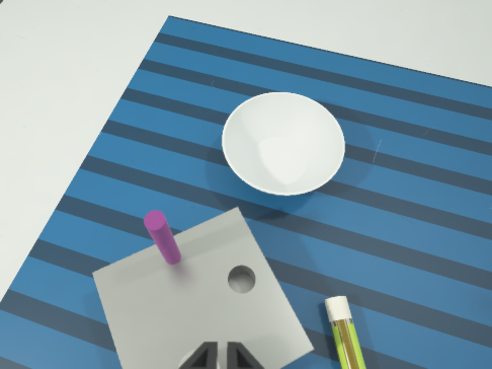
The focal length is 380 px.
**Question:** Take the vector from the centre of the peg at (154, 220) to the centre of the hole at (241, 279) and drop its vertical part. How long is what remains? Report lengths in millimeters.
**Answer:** 44 millimetres

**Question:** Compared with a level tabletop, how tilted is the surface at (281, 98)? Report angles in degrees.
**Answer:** 64°

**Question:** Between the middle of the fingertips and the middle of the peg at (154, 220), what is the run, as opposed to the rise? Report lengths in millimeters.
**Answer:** 67 millimetres

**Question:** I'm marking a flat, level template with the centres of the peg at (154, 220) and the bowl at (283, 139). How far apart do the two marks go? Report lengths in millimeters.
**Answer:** 115 millimetres

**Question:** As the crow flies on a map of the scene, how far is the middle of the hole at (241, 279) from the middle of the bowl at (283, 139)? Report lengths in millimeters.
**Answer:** 107 millimetres

